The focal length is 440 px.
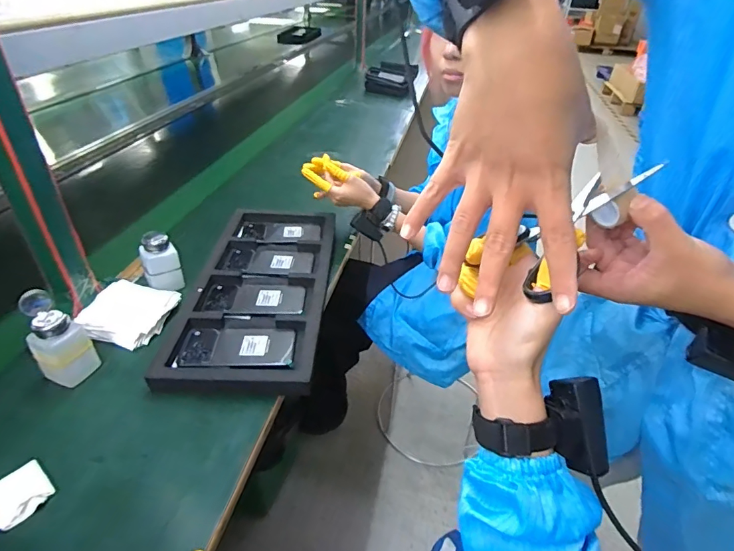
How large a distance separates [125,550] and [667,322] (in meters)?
0.636

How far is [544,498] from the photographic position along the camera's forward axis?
31.0 centimetres

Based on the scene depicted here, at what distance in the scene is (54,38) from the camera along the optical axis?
615mm

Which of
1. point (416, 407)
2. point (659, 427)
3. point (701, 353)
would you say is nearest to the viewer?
point (701, 353)

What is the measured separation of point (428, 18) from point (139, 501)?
1.805ft

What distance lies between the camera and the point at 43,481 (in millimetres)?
503

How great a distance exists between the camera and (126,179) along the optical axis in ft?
4.519

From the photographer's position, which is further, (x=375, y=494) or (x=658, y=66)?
(x=375, y=494)

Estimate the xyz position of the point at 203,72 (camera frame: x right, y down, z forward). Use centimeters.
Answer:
(-85.7, -106.7, 235.6)

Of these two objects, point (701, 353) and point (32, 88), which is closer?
point (701, 353)

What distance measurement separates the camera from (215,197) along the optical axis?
1085 mm

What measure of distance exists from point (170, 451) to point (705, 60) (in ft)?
2.200

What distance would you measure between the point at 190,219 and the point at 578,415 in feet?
2.961

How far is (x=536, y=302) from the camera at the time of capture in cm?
31.3

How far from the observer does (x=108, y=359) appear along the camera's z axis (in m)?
0.655

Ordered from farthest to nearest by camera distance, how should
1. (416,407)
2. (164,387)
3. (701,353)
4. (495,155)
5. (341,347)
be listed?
(416,407)
(341,347)
(164,387)
(701,353)
(495,155)

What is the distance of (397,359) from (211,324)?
1.557 feet

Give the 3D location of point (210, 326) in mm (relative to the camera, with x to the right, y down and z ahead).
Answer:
(-242, 79, 692)

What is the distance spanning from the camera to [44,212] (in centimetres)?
60.0

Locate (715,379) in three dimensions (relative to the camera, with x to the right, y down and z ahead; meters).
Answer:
(0.362, 0.108, 0.453)

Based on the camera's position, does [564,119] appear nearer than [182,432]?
Yes

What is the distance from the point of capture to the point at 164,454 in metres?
0.532

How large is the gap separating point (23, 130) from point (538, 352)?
2.047ft
